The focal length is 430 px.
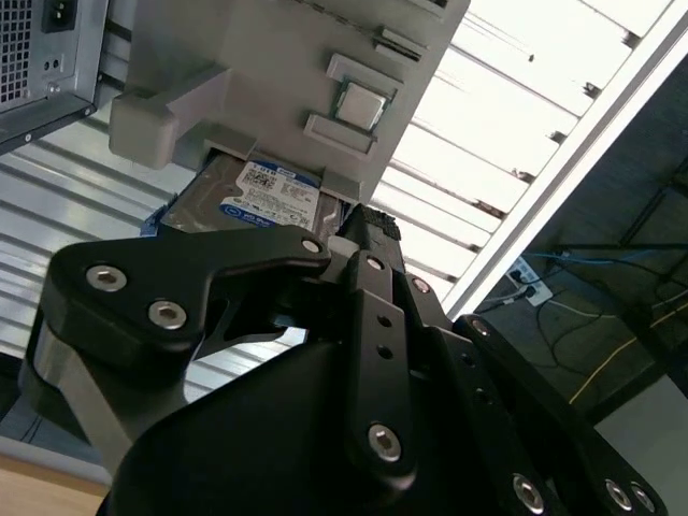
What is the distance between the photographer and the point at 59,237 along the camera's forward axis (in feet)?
1.375

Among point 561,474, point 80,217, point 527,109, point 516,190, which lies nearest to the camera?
point 561,474

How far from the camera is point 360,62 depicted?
0.312m

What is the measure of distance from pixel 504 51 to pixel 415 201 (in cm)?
13.6

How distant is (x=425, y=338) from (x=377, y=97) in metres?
0.253

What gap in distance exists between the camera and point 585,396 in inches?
65.57

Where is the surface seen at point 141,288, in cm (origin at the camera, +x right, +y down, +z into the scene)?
(-3.6, 0.6, 7.6)

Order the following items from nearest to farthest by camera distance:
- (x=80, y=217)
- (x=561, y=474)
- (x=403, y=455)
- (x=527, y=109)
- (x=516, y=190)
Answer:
1. (x=403, y=455)
2. (x=561, y=474)
3. (x=527, y=109)
4. (x=516, y=190)
5. (x=80, y=217)

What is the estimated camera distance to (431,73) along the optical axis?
318mm

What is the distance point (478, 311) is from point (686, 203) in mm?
675

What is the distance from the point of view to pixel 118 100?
207 mm

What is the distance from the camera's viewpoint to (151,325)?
70 mm

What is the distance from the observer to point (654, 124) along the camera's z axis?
3.678 feet

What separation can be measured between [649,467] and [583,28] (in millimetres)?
1738

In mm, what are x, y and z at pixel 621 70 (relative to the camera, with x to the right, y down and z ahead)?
(211, -140, 318)

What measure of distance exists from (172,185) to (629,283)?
56.32 inches

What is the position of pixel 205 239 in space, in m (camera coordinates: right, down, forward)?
(-0.032, -0.004, 0.098)

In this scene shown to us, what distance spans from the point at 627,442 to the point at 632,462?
0.069 meters

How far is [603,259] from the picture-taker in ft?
3.997

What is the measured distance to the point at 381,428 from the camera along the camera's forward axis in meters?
0.069

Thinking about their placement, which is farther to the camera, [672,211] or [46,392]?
[672,211]

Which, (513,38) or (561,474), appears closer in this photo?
(561,474)

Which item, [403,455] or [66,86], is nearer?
[403,455]
